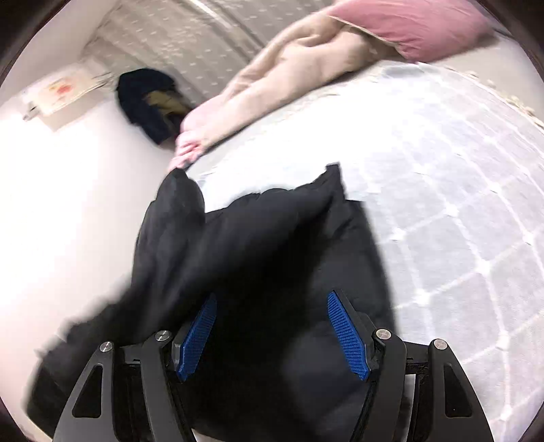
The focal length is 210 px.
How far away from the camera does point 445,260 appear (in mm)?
134

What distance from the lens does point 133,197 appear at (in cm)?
141.1

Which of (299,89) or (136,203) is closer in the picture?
(299,89)

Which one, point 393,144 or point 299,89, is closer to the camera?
point 393,144

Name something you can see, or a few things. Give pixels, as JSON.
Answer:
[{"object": "grey quilted bed", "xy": [458, 190]}, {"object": "pink pillow", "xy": [414, 24]}]

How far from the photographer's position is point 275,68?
0.556 meters

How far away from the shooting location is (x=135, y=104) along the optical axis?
1403mm

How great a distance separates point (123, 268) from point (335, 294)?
1.548 metres

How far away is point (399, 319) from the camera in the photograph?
5.39 inches

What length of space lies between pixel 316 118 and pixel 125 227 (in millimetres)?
1509

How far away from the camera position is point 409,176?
0.199 meters

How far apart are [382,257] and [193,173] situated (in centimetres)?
84.4

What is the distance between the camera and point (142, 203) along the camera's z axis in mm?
1477

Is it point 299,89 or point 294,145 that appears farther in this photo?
point 299,89

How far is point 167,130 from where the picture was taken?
1.658m

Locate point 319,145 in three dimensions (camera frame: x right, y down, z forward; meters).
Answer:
(0.086, -0.165, 0.350)

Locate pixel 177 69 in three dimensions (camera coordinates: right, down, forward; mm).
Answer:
(-999, -1745, 1500)

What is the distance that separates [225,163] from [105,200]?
1.244 metres
